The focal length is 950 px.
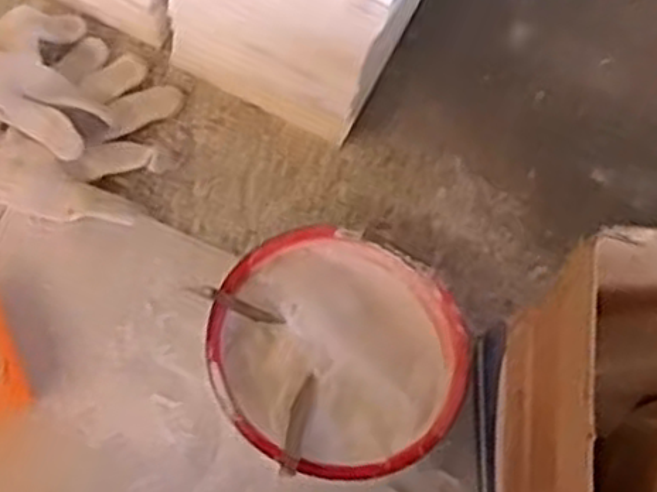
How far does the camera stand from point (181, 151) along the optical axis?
72.7 cm

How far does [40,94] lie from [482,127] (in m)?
0.346

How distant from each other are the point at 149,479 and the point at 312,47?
30.8 cm

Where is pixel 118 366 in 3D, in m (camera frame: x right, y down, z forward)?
(-0.145, 0.083, 0.640)

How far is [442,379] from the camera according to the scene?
633 mm

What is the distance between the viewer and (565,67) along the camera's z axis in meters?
0.813

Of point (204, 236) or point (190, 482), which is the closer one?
point (190, 482)

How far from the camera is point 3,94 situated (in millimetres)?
683

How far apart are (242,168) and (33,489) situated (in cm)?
28.5

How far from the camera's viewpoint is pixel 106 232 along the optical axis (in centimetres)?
67.3

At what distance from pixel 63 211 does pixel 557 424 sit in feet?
1.209

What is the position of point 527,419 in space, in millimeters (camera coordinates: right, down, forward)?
(110, 98, 553)

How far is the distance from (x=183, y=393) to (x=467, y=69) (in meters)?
0.358

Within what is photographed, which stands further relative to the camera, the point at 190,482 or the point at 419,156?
the point at 419,156

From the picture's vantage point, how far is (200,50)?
28.50 inches

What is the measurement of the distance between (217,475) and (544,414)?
22.1cm

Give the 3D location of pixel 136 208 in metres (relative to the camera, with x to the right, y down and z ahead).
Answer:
(-0.144, -0.028, 0.700)

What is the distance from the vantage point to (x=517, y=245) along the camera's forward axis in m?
0.741

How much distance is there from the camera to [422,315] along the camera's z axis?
64.5cm

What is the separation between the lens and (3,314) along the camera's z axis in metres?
0.630
